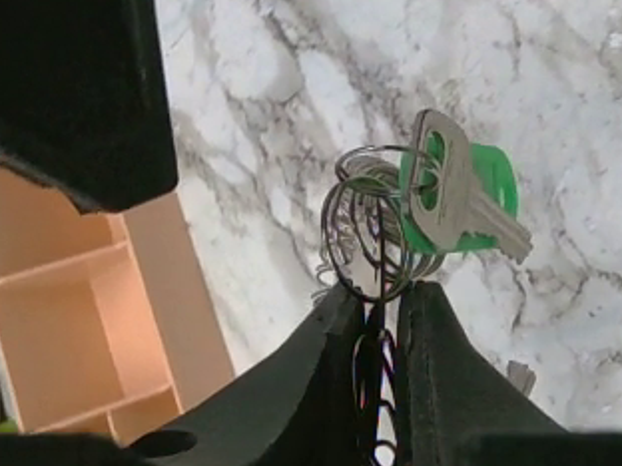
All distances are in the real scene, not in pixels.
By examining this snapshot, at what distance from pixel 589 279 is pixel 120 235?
0.964ft

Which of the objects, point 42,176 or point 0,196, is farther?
point 0,196

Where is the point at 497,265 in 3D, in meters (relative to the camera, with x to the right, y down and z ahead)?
(0.083, 0.015, 0.341)

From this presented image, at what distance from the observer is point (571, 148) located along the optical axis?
0.317m

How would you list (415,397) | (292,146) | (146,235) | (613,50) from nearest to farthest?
(415,397) → (613,50) → (292,146) → (146,235)

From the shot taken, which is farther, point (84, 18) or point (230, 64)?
point (230, 64)

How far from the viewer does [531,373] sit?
333 millimetres

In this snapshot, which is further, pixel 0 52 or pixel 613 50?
pixel 613 50

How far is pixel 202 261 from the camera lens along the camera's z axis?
18.10 inches

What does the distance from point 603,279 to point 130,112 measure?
0.250 m

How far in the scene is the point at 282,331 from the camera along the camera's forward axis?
0.424m

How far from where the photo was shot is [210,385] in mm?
432

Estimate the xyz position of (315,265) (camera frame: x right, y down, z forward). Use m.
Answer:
(0.004, 0.017, 0.407)

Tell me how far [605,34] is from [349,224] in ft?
0.692

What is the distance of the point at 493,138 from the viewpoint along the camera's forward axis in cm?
34.0

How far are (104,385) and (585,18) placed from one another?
32.3cm

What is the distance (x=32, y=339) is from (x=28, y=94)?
36.5 centimetres

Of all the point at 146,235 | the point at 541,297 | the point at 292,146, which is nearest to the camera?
the point at 541,297

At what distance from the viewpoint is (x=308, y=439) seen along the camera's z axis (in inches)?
3.05

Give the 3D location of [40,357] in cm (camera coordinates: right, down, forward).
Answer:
(-14.1, 6.5, 43.8)

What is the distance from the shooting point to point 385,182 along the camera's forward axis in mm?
145

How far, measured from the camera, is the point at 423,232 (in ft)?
0.462
